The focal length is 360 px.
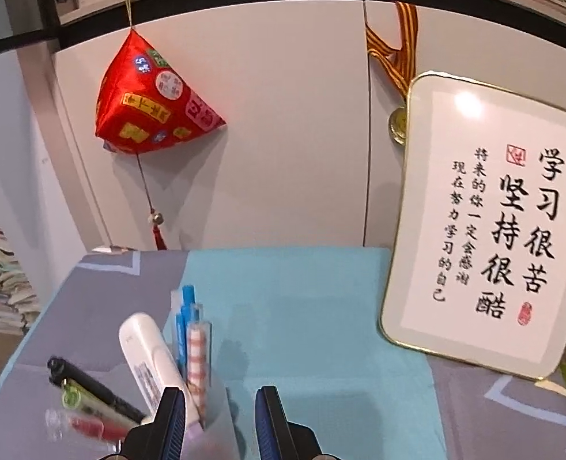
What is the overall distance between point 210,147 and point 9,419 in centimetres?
49.6

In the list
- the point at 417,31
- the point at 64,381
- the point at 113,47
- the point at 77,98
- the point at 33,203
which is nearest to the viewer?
the point at 64,381

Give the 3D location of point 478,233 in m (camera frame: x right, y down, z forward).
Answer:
(0.166, -0.006, 0.270)

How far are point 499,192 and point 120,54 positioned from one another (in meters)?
0.506

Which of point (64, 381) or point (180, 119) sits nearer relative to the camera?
point (64, 381)

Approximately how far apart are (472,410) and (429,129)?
9.16 inches

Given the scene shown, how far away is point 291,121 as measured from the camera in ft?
1.816

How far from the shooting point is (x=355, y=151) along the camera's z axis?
1.874 ft

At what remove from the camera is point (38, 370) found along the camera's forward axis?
27.6cm

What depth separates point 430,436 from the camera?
0.224 m

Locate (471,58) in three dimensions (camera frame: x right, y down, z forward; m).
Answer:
(0.304, -0.285, 0.461)

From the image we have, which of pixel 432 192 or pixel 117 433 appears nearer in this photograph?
pixel 117 433

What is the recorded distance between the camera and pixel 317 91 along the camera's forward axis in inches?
20.60

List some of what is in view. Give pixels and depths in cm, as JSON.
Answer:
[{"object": "framed calligraphy board", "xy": [496, 252], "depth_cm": 26.5}, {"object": "black marker", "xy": [91, 386], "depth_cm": 14.4}, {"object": "cup", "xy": [210, 458], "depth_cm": 16.7}]

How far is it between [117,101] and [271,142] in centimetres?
25.4

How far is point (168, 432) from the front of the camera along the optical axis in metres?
0.083

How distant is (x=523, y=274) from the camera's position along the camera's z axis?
0.256 metres

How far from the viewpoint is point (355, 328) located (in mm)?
323
